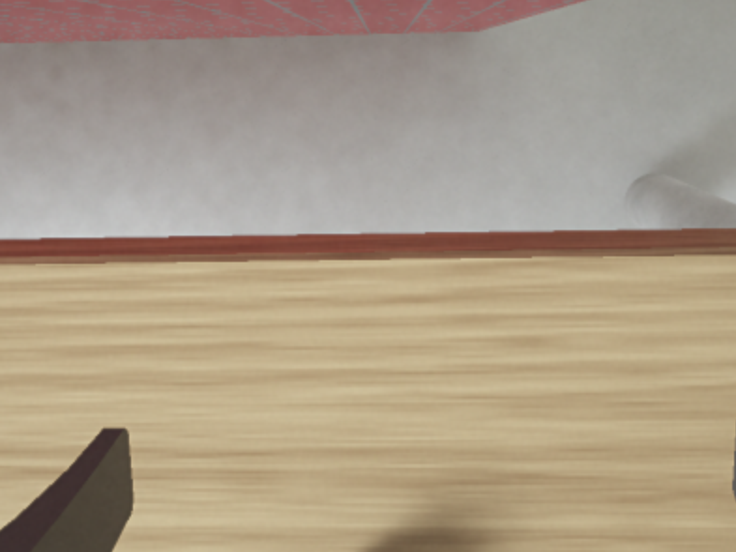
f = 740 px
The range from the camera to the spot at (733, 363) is 9.5 inches.
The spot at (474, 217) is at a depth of 46.1 inches.
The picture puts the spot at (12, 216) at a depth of 46.7 inches.
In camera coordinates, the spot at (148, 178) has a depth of 45.8 inches.
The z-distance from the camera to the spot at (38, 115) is 44.8 inches.
